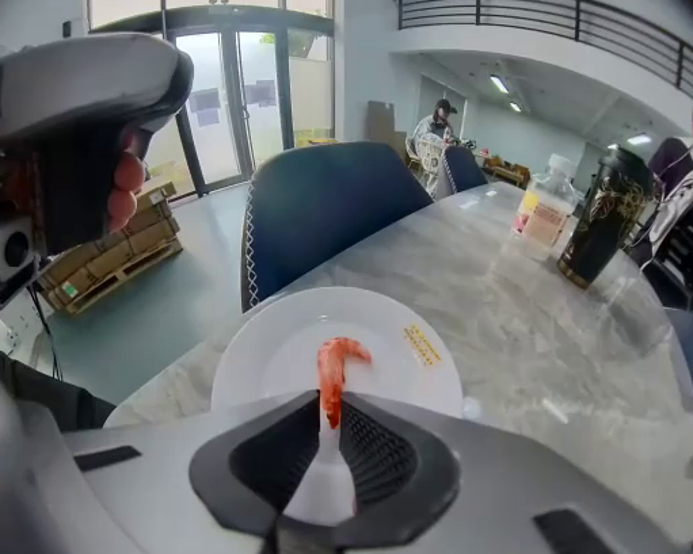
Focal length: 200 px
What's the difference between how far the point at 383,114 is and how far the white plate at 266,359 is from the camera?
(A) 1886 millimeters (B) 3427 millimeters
(B) 3427 millimeters
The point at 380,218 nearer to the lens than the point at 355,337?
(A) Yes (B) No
(B) No
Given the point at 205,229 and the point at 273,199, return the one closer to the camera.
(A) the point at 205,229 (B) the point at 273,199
(B) the point at 273,199
